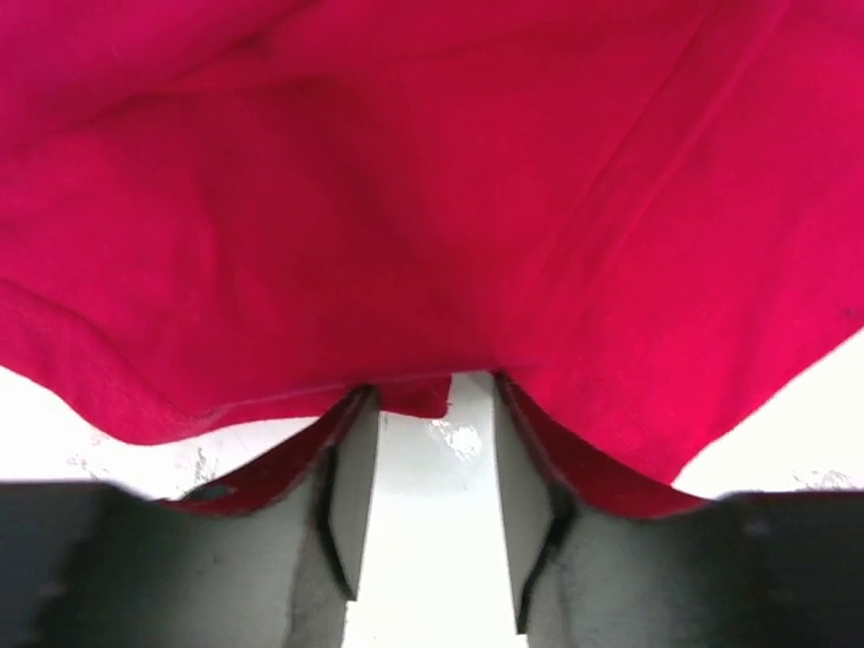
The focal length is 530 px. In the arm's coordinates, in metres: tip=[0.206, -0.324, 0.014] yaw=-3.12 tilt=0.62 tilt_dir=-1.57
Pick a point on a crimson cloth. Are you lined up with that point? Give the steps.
Crimson cloth: pixel (274, 205)
Spot straight below the gripper: (433, 387)
Gap right in the picture ≈ -0.041 m
Gap up in the picture ≈ 0.052 m
Picture right, in the arm's axes = (cos(yaw), sin(yaw)) = (cos(-3.12), sin(-3.12)) = (-1.000, -0.022)
Picture up, in the arm's axes = (-sin(yaw), cos(yaw)) = (0.022, -1.000)
Move = gap right × picture right + gap up × picture up = -0.041 × (-1.000, -0.022) + 0.052 × (0.022, -1.000) = (0.042, -0.051) m
Target = tip + move = (0.206, -0.324) + (0.042, -0.051) = (0.248, -0.375) m
Distance to move = √(0.042² + (-0.051)²) = 0.066 m
Lined up (within 0.02 m)? 0.066 ≥ 0.02, so no
